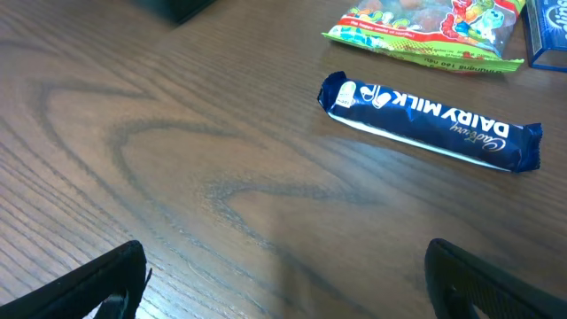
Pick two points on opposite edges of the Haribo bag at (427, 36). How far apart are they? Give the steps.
Physical span ≈ 14.8 cm
Endpoints: (324, 36), (509, 36)
Span in pixels = 509 - 324 = 185 px
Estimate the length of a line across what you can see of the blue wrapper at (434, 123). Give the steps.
Physical span ≈ 14.3 cm
Endpoints: (319, 94), (539, 151)
Span in pixels = sqrt((539 - 319)^2 + (151 - 94)^2) = 227 px
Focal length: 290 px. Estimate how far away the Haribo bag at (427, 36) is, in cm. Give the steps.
Depth = focal length * physical span / span in pixels = 290 * 14.8 / 185 = 23.2 cm
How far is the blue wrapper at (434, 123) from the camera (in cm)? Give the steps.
Depth = focal length * physical span / span in pixels = 290 * 14.3 / 227 = 18.3 cm
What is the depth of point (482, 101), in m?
0.219
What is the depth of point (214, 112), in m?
0.228
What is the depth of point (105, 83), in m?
0.250
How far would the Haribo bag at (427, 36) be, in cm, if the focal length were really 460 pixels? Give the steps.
Depth = focal length * physical span / span in pixels = 460 * 14.8 / 185 = 36.8 cm
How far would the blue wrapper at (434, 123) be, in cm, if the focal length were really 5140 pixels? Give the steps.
Depth = focal length * physical span / span in pixels = 5140 * 14.3 / 227 = 323.8 cm
